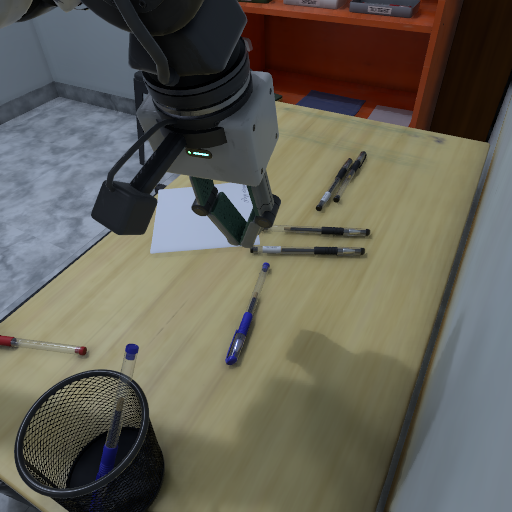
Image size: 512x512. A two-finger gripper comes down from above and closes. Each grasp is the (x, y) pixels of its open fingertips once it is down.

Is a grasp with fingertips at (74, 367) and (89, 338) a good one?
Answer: Yes

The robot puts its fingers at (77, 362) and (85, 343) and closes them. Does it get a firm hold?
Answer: Yes

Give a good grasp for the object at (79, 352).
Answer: [[76, 364], [86, 341]]

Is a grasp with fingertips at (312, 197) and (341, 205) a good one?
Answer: No

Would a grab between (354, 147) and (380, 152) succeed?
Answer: No

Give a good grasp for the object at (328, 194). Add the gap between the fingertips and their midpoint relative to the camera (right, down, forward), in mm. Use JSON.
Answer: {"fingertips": [[332, 174], [358, 180]], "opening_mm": 45, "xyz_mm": [146, -128, 692]}

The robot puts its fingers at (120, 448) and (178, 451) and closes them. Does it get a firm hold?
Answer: Yes

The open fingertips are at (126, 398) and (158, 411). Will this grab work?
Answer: No

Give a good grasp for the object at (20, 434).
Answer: [[125, 417], [157, 392]]

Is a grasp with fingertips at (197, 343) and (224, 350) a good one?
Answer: No

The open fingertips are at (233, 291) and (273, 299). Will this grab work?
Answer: No

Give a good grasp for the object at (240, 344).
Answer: [[227, 323], [259, 329]]

